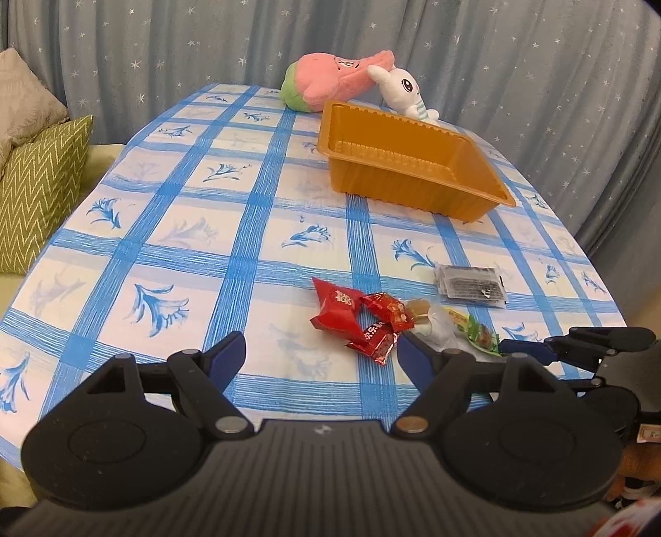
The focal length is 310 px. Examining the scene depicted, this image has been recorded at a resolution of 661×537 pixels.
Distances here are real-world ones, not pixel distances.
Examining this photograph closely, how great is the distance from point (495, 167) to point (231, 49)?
73.9cm

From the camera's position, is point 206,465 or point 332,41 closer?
point 206,465

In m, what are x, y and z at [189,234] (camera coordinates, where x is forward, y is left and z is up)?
(0.287, 0.133, 0.027)

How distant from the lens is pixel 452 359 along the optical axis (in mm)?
89

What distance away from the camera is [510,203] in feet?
1.133

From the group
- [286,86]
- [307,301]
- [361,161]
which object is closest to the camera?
[307,301]

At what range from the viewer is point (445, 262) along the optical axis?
1.079ft

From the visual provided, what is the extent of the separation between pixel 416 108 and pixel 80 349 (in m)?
0.655

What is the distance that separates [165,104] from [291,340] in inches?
35.31

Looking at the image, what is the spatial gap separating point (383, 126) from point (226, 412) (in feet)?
1.656

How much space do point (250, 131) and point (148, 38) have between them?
56.9cm

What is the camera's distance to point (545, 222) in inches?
18.50

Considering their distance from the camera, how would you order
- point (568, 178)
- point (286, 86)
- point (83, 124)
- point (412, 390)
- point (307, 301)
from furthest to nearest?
point (568, 178), point (83, 124), point (286, 86), point (307, 301), point (412, 390)

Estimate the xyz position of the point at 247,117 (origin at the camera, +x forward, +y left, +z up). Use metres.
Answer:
(0.525, 0.142, 0.272)

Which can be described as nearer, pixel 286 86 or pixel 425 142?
pixel 425 142

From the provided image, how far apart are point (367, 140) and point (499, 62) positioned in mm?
641

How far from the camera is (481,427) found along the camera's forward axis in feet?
0.175

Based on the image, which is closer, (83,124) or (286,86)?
(286,86)

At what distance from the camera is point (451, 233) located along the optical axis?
1.223ft

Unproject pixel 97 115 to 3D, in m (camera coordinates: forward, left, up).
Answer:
(0.764, 0.778, 0.503)

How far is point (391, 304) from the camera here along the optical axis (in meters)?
0.240

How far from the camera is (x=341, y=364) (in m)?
0.220

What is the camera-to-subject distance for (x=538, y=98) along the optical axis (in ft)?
2.314
